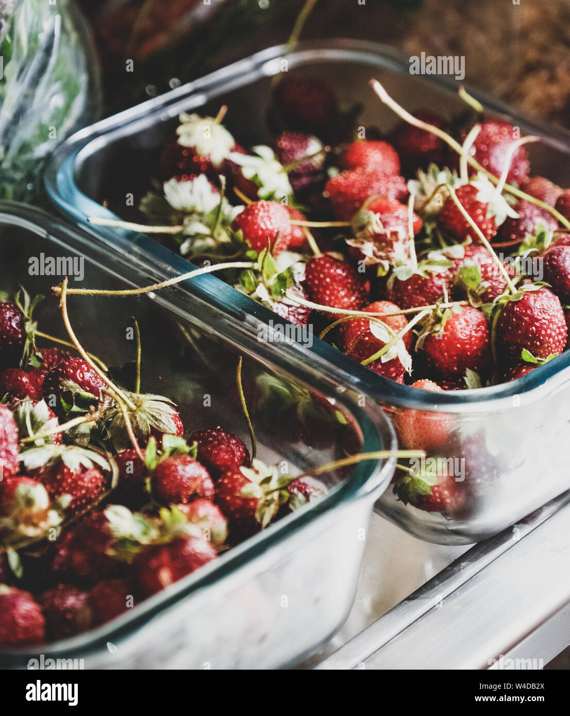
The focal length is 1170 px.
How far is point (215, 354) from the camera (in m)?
0.39
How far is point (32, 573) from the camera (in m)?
0.33
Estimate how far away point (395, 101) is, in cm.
55.9
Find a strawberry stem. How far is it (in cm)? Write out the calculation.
Pixel: (156, 286)
Edge pixels: (56, 294), (256, 264)
Size in the image = √((256 - 56)² + (294 - 264)²) = 202 px
Real size ≈ 6.6 cm
Depth = focal length × real size / size in the image = 1170 × 6.6 / 202 = 38.2 cm
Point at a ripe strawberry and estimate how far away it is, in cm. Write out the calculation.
Pixel: (169, 563)
Edge pixels: (133, 580), (210, 543)
Size in the image = √((210 - 133)² + (580 - 543)²) = 85 px
Real size ≈ 2.3 cm
Depth = focal length × real size / size in the image = 1170 × 2.3 / 85 = 31.7 cm
